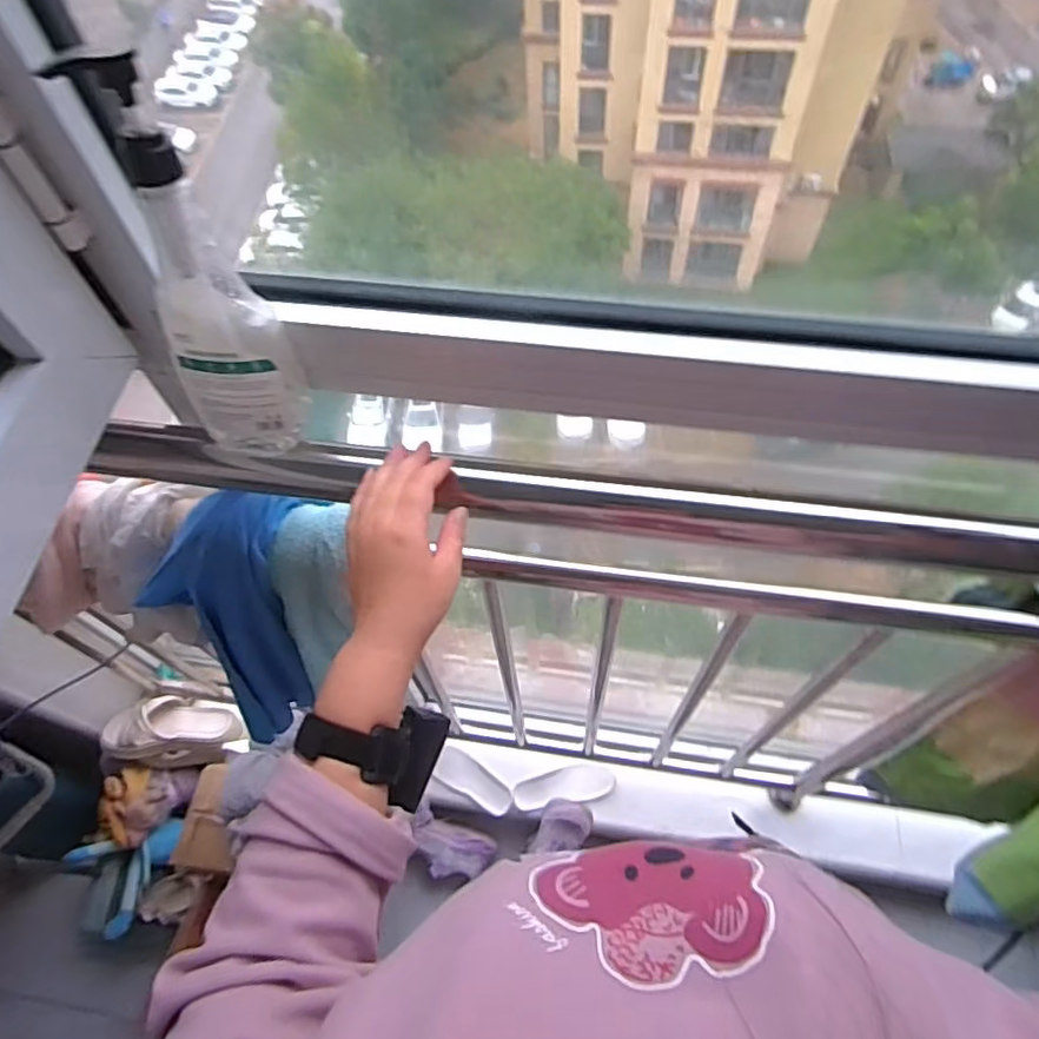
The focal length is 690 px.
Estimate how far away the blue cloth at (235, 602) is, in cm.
74.2
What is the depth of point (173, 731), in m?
1.38
